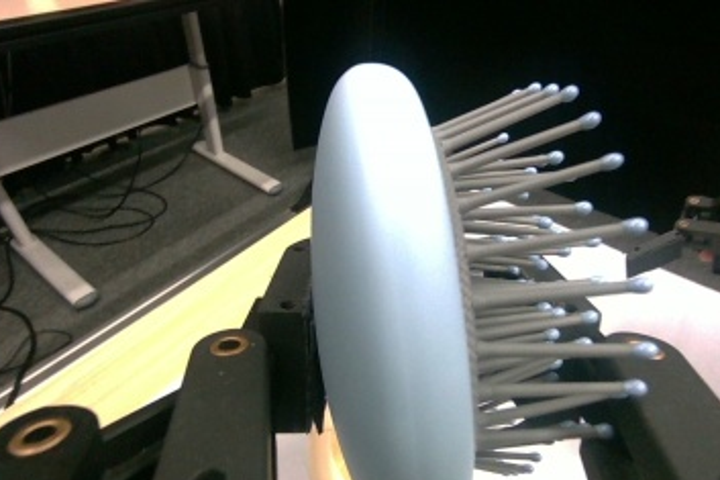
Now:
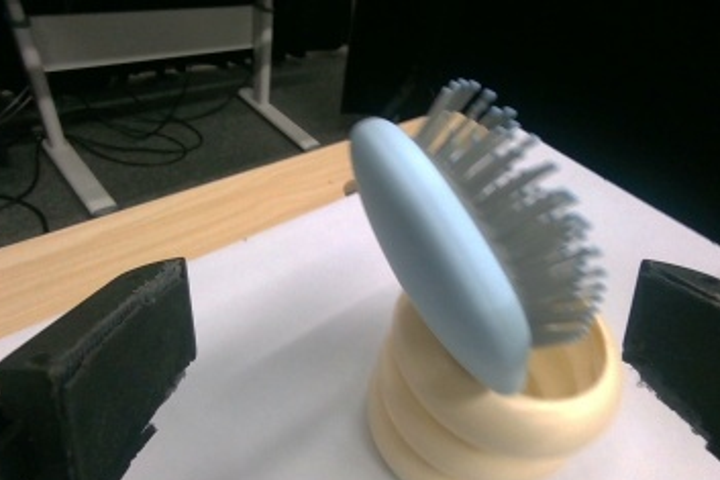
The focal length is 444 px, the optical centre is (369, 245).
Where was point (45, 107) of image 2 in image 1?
[5, 210]
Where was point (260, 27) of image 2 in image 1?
[199, 84]
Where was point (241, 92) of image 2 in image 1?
[196, 147]
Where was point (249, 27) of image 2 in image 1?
[189, 85]
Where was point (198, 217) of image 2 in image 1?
[154, 346]
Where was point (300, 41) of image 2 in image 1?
[242, 84]
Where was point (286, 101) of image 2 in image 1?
[241, 145]
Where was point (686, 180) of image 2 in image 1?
[600, 186]
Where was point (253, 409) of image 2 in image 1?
out of view
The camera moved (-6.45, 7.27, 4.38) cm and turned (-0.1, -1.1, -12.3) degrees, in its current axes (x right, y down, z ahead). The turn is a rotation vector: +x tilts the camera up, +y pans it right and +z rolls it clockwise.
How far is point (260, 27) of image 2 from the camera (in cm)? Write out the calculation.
Same point in image 1: (199, 84)
Lens distortion: small
Without the rotation = (199, 84) rotated by (0.1, 1.1, 12.3) degrees = (246, 53)
Shift in y = 53 - 27 = 26 px
Pixels from centre = 53 - 245 = -192 px
Depth = (focal length * move down - pixels from centre * move ahead) / shift = (444 * 7.27 - (-192) * 4.38) / 26 = (3227.88 - (-840.96)) / 26 = 4068.84 / 26 = 156.5 cm
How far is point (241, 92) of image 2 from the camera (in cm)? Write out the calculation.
Same point in image 1: (196, 147)
Lens distortion: small
Without the rotation = (196, 147) rotated by (0.1, 1.1, 12.3) degrees = (230, 113)
Shift in y = 113 - 92 = 21 px
Pixels from centre = 113 - 245 = -132 px
Depth = (focal length * move down - pixels from centre * move ahead) / shift = (444 * 7.27 - (-132) * 4.38) / 21 = (3227.88 - (-578.16)) / 21 = 3806.04 / 21 = 181.2 cm
